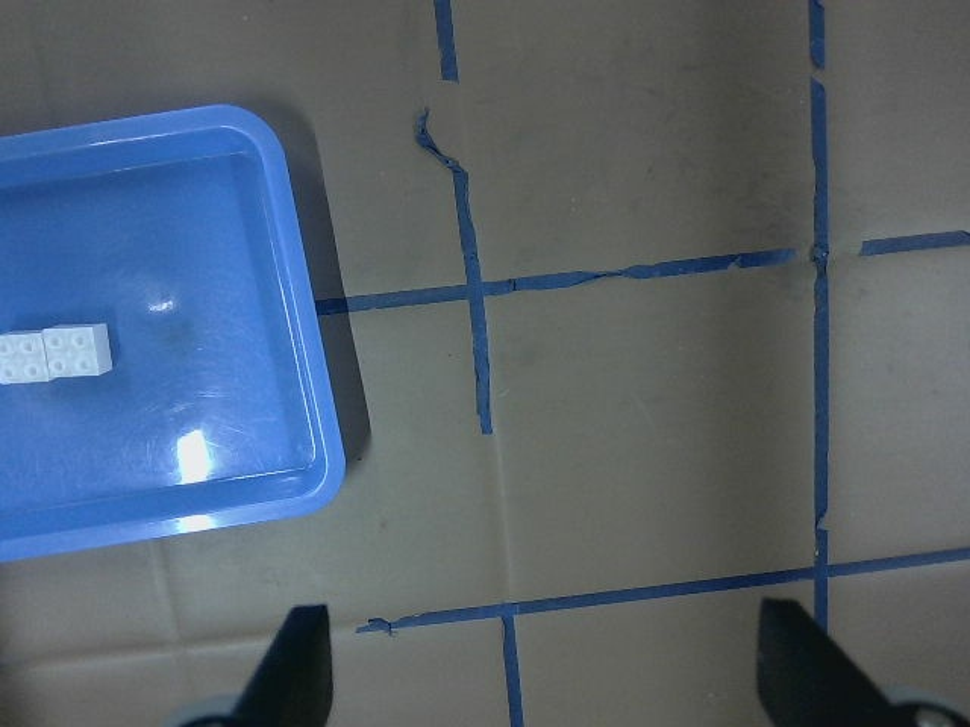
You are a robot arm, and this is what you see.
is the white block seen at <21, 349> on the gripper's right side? No
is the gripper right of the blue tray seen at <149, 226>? Yes
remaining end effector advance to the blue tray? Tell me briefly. 31.0 cm.
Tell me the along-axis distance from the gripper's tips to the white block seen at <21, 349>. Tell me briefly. 29.5 cm.
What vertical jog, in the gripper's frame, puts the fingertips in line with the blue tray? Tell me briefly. Just 11.3 cm up.
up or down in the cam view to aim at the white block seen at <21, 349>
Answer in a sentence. Head up to aim at the white block seen at <21, 349>.
